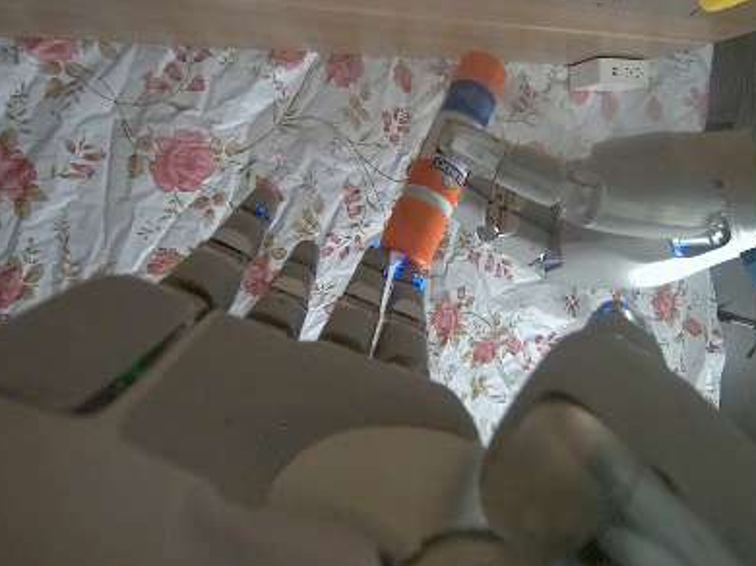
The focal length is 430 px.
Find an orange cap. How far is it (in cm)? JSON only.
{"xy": [481, 68], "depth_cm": 22.1}
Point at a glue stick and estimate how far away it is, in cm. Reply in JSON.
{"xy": [425, 206], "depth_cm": 20.3}
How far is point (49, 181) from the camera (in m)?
0.53
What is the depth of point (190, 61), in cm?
58.3
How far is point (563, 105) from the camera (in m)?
0.84
